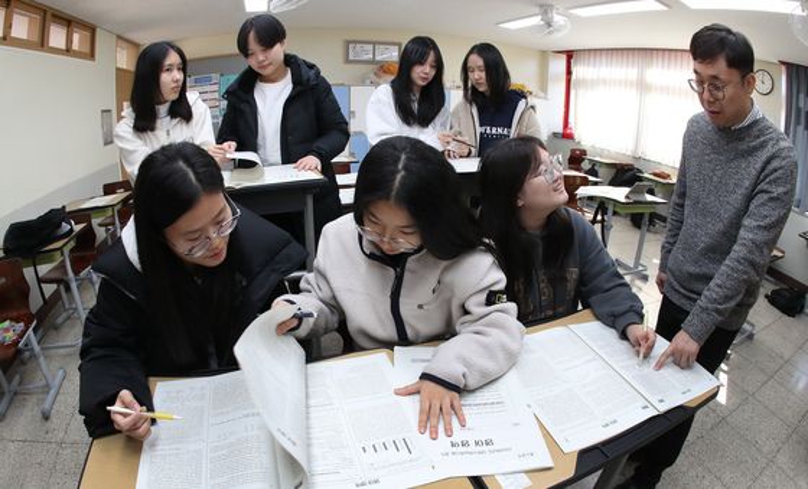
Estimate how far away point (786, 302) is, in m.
3.48
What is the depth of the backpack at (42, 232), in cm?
246.1
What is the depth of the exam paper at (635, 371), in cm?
107.4
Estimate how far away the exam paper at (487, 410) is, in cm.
85.6
